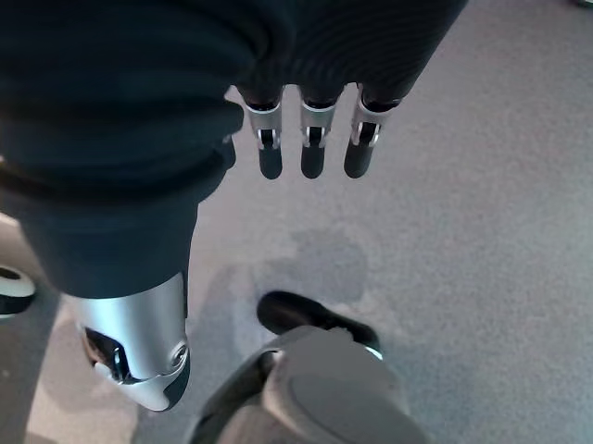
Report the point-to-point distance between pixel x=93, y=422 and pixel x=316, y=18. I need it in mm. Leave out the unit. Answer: 655
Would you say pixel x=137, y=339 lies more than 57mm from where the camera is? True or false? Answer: True.
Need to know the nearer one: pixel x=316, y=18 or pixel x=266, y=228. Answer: pixel x=316, y=18
